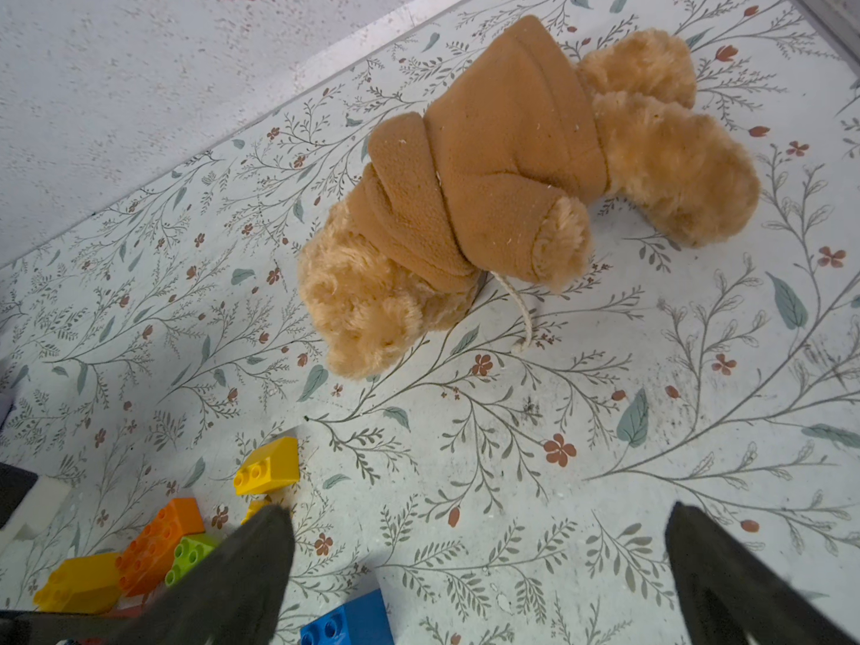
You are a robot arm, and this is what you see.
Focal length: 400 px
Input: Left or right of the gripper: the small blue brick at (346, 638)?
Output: left
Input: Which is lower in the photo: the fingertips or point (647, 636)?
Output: point (647, 636)
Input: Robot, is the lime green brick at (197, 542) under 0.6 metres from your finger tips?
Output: yes
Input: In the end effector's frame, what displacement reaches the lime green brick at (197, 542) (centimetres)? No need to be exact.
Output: 22 centimetres left, 20 centimetres down and 13 centimetres forward
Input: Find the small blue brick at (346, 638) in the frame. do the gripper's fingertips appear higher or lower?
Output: higher
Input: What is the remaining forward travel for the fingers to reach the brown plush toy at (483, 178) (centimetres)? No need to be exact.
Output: approximately 15 centimetres
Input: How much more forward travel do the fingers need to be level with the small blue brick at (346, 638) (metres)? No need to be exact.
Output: approximately 0.06 metres
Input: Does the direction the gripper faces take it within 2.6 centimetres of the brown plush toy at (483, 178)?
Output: no
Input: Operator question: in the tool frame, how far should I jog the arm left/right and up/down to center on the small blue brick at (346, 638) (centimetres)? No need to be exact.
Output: 8 centimetres left and 17 centimetres down
